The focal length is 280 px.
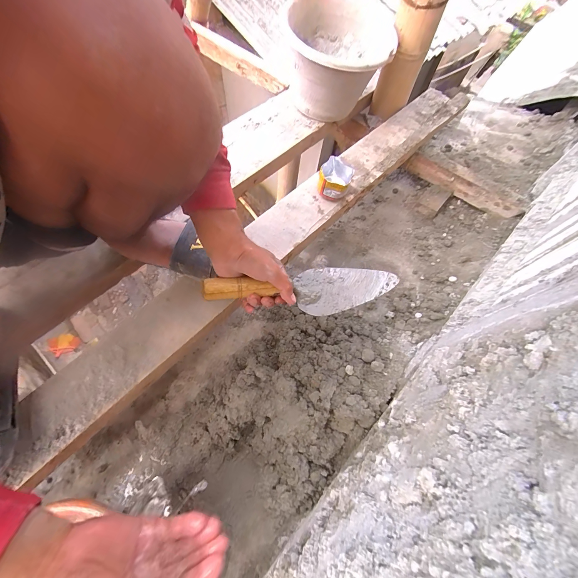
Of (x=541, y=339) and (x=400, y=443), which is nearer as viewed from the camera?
(x=541, y=339)

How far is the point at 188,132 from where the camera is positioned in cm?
17.4

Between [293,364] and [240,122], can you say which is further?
[240,122]

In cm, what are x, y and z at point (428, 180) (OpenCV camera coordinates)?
(37.5, -29.0, 75.5)

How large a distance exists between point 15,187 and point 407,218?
2.536 feet

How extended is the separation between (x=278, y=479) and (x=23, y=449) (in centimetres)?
36.9

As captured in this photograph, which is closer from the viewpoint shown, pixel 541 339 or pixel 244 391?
pixel 541 339

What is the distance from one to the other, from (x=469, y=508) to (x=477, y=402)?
100 mm

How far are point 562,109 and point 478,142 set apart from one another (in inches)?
9.68

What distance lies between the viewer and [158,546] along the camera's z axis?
26.7cm

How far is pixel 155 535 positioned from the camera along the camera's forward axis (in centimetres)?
27.2

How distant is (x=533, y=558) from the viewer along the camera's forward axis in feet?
0.434

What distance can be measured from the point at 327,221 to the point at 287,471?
46.7cm

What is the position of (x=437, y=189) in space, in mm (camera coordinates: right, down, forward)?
(397, -265, 753)

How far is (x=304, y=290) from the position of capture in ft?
1.557

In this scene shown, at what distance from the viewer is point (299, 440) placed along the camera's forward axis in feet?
1.566

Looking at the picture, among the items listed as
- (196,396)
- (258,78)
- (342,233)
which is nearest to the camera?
(196,396)

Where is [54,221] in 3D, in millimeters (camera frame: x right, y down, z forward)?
(-222, -64, 267)

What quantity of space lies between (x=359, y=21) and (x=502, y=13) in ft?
4.484

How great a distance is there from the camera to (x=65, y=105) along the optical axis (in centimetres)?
13.9

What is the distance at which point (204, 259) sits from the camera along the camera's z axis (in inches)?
18.05

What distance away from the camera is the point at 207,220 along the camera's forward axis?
0.362 metres

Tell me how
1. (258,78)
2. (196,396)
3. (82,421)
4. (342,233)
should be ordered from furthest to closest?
(258,78), (342,233), (196,396), (82,421)
